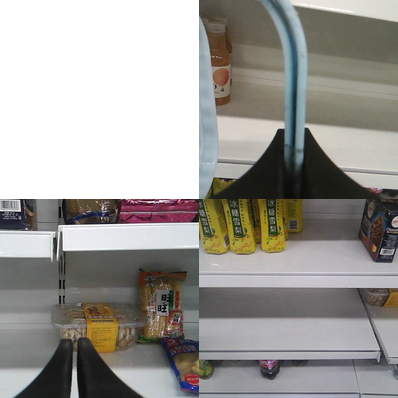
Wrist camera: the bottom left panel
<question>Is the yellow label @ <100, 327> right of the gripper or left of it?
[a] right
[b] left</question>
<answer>[a] right</answer>
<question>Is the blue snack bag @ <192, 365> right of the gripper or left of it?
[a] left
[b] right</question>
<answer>[b] right</answer>
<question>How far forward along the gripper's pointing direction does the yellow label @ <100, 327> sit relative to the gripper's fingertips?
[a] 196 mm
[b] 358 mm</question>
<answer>[b] 358 mm</answer>
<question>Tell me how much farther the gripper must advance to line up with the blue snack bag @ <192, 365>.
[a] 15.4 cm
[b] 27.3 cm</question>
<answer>[b] 27.3 cm</answer>
